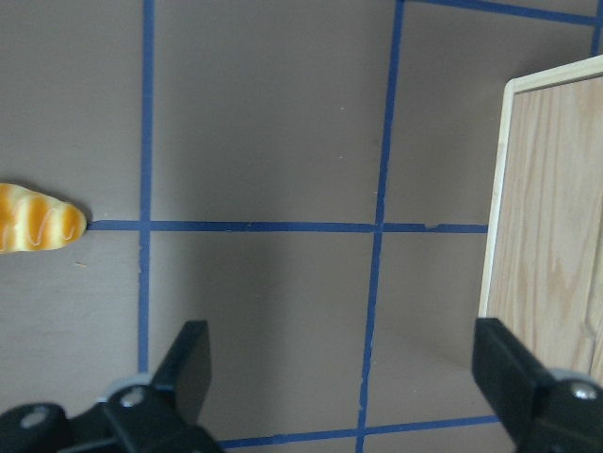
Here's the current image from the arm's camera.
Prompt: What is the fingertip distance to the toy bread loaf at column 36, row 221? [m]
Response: about 0.332 m

